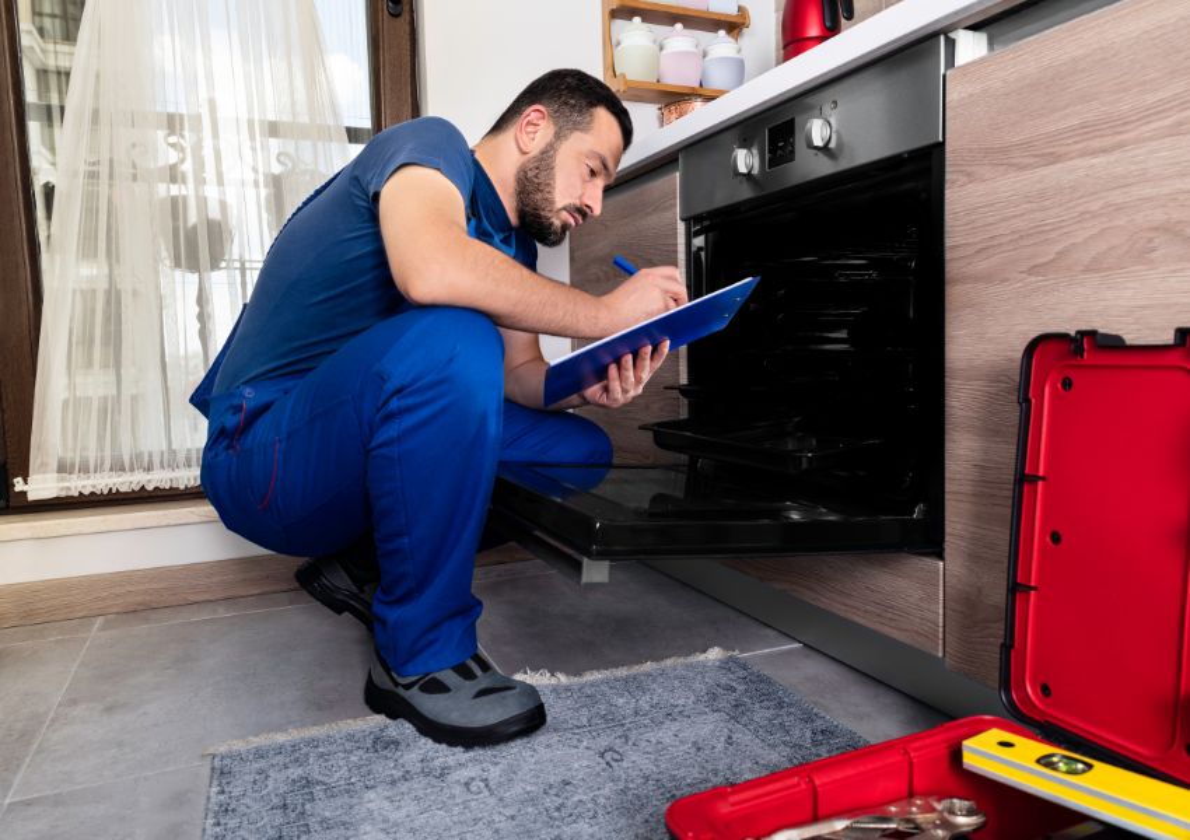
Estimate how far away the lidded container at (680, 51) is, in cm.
212.7
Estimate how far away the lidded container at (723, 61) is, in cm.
211.1
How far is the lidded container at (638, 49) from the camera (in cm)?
215.0
